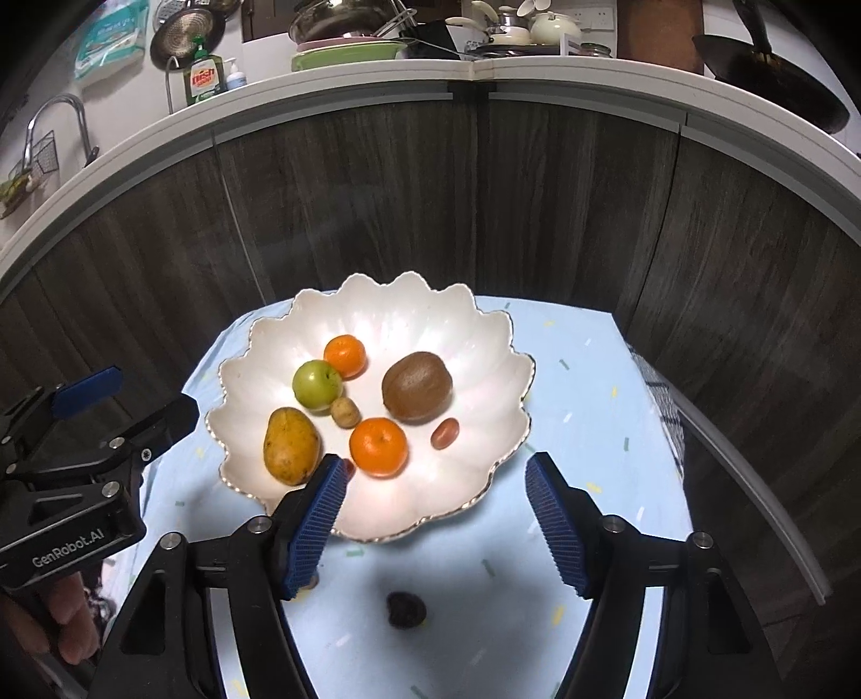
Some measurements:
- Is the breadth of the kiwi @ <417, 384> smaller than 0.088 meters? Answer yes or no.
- Yes.
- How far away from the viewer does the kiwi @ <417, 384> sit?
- 0.273 meters.
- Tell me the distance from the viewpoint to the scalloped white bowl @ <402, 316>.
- 0.361 meters.
